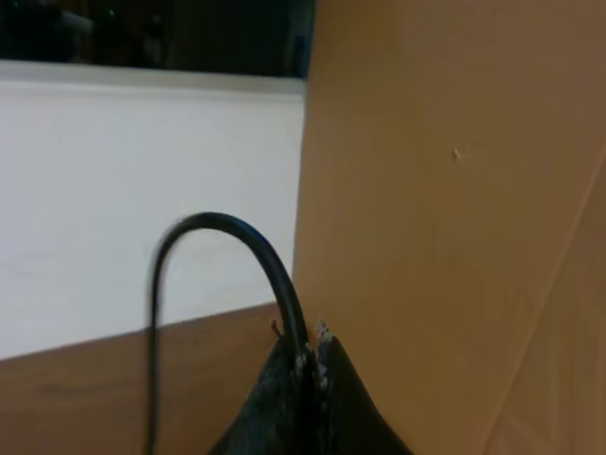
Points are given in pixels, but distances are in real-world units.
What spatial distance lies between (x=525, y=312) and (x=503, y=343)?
0.04 m

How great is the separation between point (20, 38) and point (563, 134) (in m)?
0.58

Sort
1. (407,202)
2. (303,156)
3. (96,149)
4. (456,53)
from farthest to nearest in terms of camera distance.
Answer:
(303,156) → (96,149) → (407,202) → (456,53)

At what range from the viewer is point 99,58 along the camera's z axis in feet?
1.70

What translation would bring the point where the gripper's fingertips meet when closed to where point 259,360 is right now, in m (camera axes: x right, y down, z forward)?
(-0.064, 0.165, 0.519)

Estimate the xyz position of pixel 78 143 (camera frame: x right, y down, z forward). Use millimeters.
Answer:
(-273, -102, 494)

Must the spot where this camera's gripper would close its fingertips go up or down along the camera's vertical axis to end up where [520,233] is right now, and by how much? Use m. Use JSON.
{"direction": "up", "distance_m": 0.029}

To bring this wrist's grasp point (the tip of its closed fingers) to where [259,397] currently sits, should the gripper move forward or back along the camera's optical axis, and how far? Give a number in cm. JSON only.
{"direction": "back", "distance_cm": 2.4}

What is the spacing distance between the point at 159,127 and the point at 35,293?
10.85 inches

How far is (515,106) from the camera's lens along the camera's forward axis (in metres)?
0.34

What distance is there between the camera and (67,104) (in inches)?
18.62

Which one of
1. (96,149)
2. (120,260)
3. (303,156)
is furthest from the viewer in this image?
(303,156)

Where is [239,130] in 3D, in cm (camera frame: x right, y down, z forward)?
(-9.2, -14.0, 59.1)

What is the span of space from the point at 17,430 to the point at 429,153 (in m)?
0.55

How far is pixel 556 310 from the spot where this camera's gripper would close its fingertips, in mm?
325

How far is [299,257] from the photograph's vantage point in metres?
0.71

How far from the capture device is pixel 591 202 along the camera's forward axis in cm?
30.5

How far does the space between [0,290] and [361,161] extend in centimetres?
48.9

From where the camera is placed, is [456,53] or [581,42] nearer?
[581,42]

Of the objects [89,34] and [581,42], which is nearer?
[581,42]

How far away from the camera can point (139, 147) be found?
1.742ft

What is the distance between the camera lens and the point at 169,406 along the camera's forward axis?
0.52 m

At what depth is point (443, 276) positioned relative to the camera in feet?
1.43

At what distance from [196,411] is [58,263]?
0.870 feet

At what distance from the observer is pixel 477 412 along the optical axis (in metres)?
0.42

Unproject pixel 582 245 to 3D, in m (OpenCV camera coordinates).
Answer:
(0.215, 0.014, 0.315)
